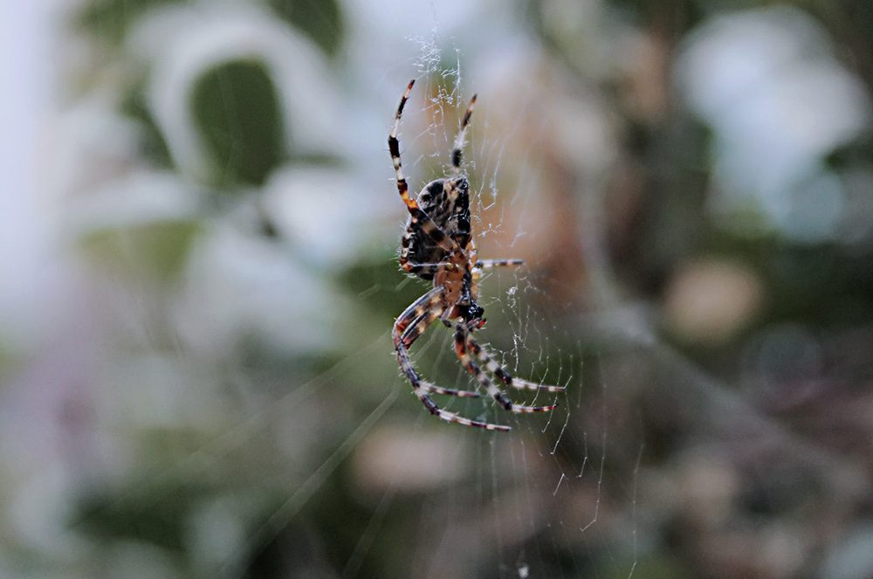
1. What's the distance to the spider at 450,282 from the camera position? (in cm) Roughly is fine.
11 centimetres.
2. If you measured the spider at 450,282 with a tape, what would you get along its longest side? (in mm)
35 millimetres.
